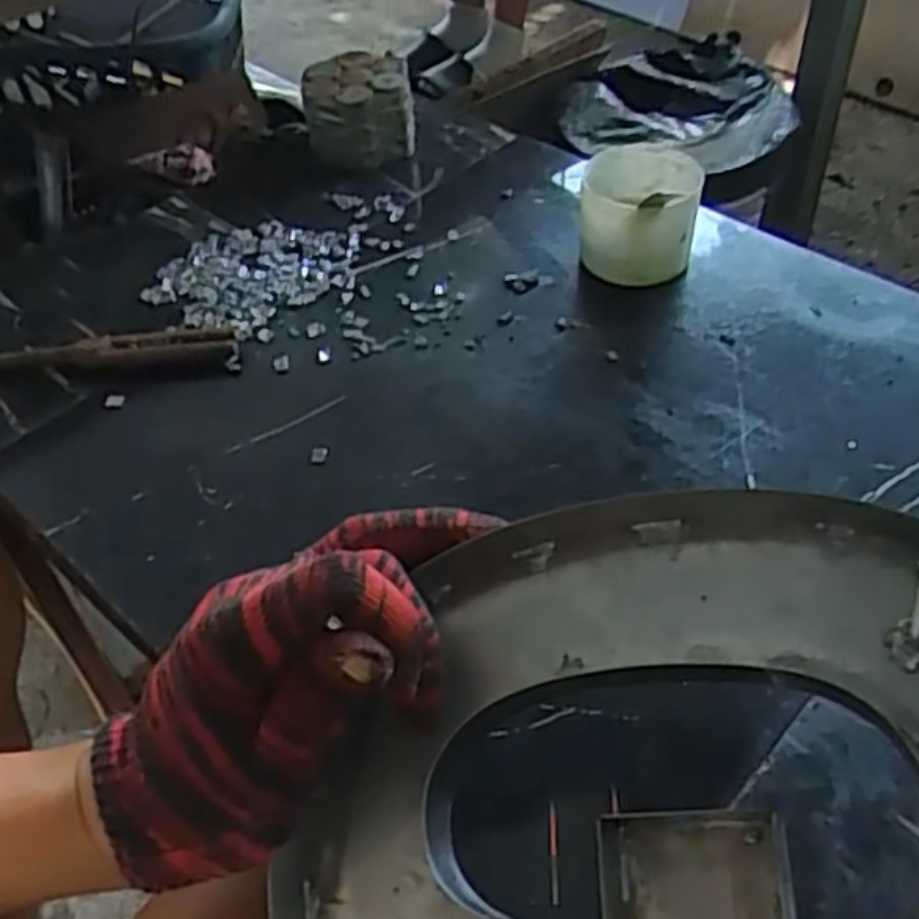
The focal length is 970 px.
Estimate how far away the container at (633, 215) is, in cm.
55.1
